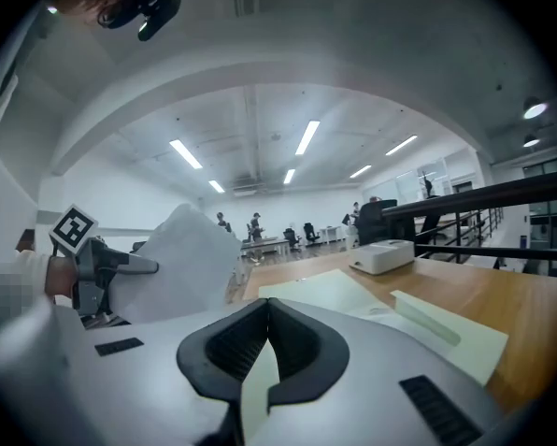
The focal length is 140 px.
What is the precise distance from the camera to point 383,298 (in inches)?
12.12

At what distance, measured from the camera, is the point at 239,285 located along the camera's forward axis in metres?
2.669

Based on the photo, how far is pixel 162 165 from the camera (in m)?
3.009

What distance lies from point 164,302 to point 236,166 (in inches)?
196.45

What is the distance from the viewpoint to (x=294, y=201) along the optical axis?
6.054 metres

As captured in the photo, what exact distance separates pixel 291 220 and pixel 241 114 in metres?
4.275

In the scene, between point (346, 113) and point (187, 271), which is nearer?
point (187, 271)

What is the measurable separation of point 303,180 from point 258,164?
2224 millimetres

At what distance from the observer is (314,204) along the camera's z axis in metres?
6.060

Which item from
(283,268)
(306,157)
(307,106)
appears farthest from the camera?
(306,157)

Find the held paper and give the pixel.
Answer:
[185, 260]

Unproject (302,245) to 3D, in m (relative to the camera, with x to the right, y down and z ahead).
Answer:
(1.027, 0.961, 5.985)

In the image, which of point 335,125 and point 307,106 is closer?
point 307,106

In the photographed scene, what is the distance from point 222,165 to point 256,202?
83.78 inches

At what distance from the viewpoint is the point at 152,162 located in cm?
265.5

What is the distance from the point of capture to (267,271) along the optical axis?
2.563ft

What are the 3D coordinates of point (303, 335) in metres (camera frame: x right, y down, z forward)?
(0.014, 0.062, 0.065)

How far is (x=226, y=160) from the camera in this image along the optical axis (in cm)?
400.6
